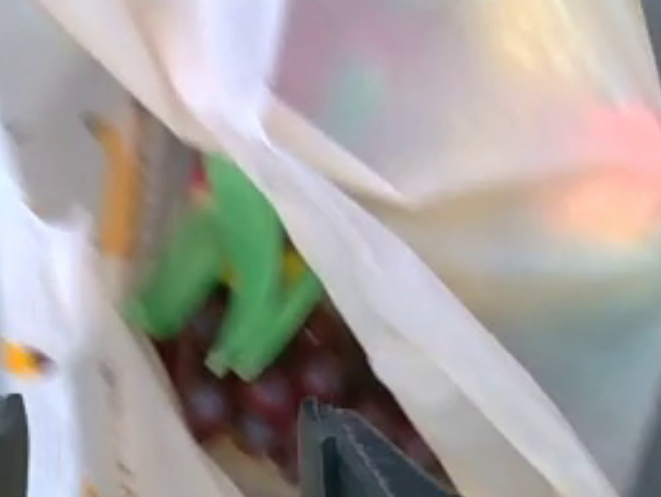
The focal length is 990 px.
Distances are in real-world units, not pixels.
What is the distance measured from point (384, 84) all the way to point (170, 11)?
0.393 feet

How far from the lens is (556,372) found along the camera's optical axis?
36.7 cm

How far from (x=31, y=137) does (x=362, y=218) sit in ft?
0.326

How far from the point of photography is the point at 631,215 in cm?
35.9

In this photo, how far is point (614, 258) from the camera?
14.10 inches

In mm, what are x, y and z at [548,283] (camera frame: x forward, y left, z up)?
(354, -74, -13)

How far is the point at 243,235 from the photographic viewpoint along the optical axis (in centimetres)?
35.7

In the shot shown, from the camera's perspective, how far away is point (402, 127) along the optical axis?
341 millimetres

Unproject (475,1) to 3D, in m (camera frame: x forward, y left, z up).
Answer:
(0.360, -0.049, 0.085)

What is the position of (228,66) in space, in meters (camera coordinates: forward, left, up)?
(0.248, 0.026, 0.045)

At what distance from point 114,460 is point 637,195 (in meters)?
0.201

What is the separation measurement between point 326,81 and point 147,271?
0.094 metres

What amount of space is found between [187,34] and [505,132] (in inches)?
5.52

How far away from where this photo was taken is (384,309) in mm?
304

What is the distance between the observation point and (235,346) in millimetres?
353

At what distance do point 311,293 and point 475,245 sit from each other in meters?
0.059

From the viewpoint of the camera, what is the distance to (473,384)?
1.021 ft

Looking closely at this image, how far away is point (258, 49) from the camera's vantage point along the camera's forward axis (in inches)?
9.86
